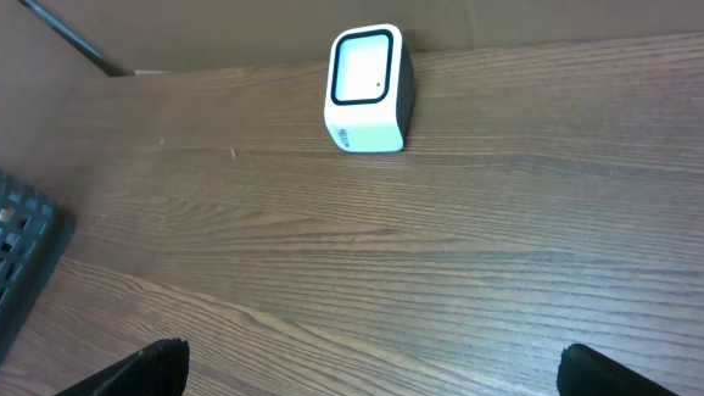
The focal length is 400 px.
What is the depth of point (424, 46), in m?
0.523
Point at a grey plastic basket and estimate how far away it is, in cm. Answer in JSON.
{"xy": [28, 226], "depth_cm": 58.3}
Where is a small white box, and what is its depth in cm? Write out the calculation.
Position in the image: (369, 96)
Edge pixels: (369, 26), (369, 151)
Span in pixels = 151 − 26 = 125 px
True span ≈ 14.0 cm
Depth = focal length × true span / span in pixels = 400 × 14.0 / 125 = 44.8 cm
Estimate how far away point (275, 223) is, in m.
0.493
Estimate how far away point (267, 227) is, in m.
0.496
